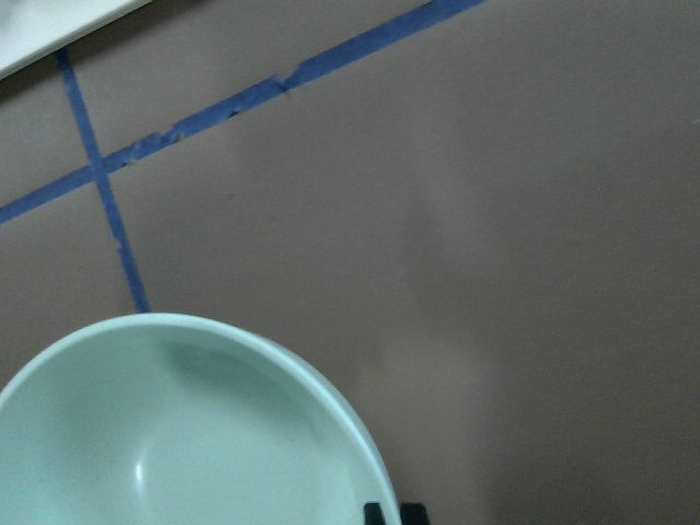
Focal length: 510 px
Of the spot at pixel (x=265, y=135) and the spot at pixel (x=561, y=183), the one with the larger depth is the spot at pixel (x=265, y=135).
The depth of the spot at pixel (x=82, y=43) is 11.2 inches.
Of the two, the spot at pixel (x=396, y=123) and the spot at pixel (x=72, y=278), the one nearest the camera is the spot at pixel (x=396, y=123).
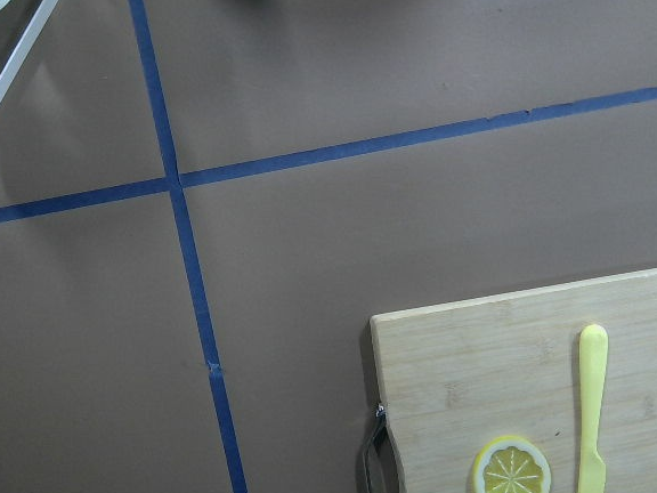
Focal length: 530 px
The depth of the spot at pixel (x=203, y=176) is 14.7 inches.
